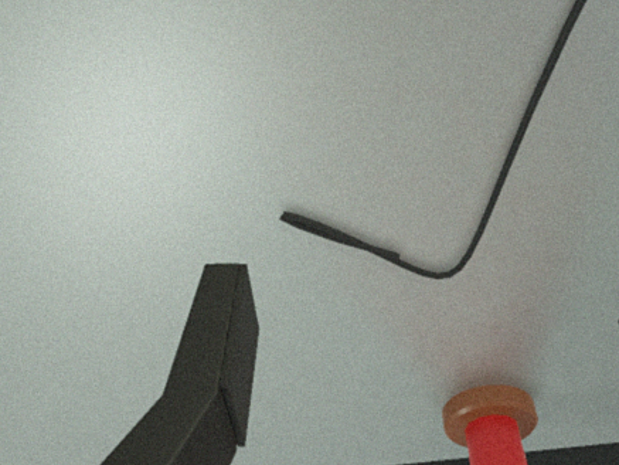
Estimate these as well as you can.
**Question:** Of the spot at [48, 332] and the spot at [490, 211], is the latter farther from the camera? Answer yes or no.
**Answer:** no

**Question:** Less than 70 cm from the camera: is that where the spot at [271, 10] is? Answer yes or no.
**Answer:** yes

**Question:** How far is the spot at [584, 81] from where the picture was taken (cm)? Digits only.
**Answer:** 31.0

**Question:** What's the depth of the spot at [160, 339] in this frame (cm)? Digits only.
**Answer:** 48.3

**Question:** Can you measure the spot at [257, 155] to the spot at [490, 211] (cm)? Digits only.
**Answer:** 15.6

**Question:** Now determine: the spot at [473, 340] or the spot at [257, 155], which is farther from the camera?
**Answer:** spot at [473, 340]

